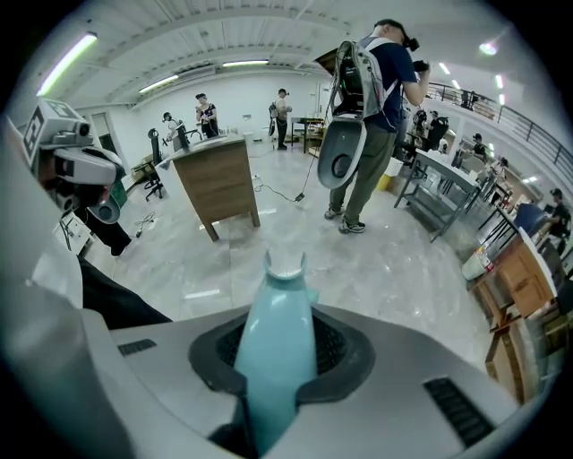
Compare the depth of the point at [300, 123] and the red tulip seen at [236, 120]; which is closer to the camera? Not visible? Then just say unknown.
unknown
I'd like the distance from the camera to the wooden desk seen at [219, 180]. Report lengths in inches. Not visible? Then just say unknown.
32.6 inches
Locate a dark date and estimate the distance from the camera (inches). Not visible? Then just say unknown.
unknown
